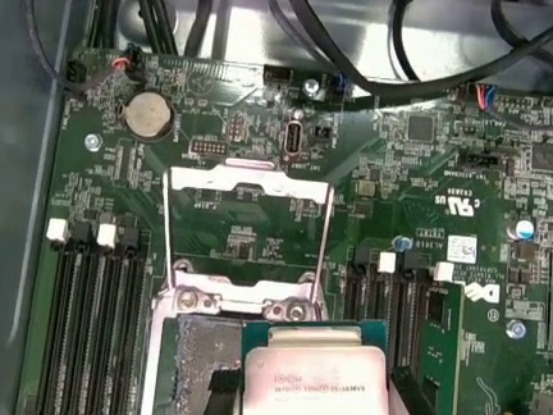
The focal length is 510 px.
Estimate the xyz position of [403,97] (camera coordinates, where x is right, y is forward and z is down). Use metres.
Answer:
(0.059, 0.231, -0.050)

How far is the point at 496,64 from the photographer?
21.9cm

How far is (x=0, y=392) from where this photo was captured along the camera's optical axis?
0.21 metres

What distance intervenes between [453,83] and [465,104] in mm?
14

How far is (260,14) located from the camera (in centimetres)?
24.8

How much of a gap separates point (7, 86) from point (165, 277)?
98 mm

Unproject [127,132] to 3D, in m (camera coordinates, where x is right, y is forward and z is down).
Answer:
(-0.067, 0.228, -0.034)

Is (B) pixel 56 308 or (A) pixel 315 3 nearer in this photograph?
(B) pixel 56 308

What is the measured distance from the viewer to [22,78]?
19.7cm

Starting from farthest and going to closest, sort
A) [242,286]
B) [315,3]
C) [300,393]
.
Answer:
[315,3], [242,286], [300,393]

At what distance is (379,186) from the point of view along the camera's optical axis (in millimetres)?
228

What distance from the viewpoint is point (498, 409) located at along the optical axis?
0.724 feet

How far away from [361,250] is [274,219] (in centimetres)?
4.2

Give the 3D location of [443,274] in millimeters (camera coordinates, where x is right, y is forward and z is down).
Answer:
(67, 205, 27)

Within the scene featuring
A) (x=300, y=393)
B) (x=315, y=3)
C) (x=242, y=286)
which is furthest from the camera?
(x=315, y=3)

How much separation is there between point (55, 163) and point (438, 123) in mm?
174

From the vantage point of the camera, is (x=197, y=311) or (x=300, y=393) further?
(x=197, y=311)

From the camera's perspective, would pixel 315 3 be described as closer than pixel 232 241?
No

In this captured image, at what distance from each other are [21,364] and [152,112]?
122 mm

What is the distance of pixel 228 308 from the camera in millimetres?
215

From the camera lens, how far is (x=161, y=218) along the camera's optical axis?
22.5 centimetres

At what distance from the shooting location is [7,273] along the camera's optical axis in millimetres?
203

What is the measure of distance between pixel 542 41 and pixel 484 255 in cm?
9.7
